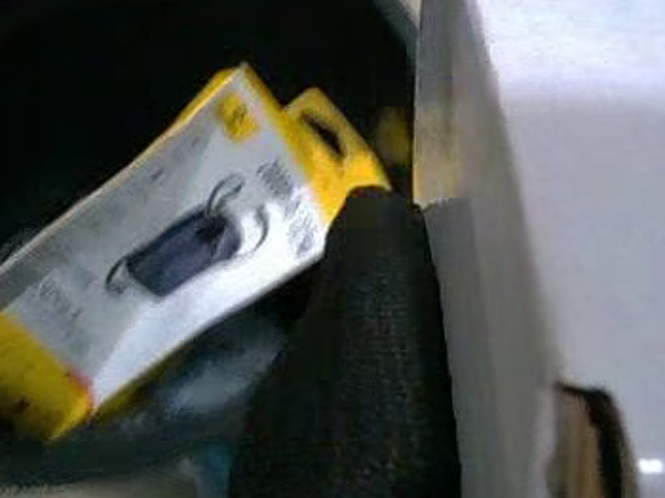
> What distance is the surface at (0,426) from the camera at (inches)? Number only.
14.5
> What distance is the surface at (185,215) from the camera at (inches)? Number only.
14.3
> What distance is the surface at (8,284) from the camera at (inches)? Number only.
13.6
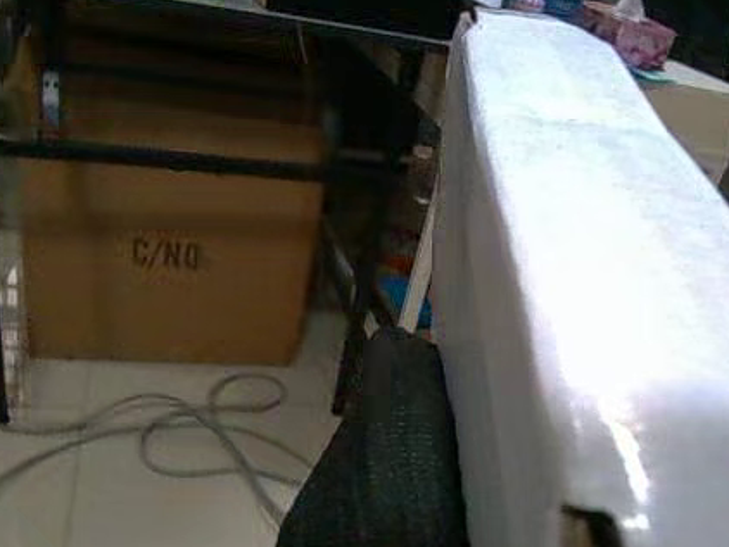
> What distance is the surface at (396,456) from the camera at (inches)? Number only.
2.5
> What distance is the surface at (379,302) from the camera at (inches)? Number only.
52.4
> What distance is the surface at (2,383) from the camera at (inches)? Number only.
42.5
